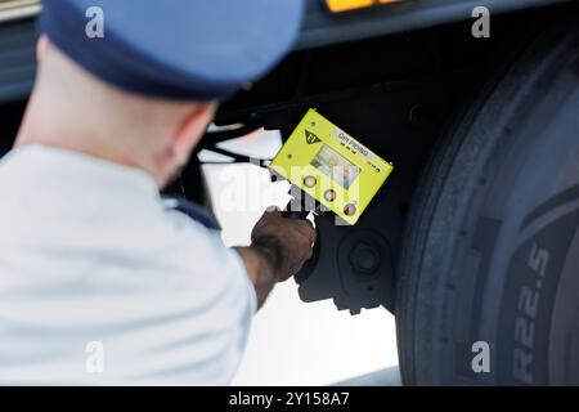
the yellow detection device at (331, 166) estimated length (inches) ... 6.3
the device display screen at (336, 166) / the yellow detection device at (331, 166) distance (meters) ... 0.008
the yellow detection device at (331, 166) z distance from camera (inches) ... 77.0
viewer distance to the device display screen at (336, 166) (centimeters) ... 195.7
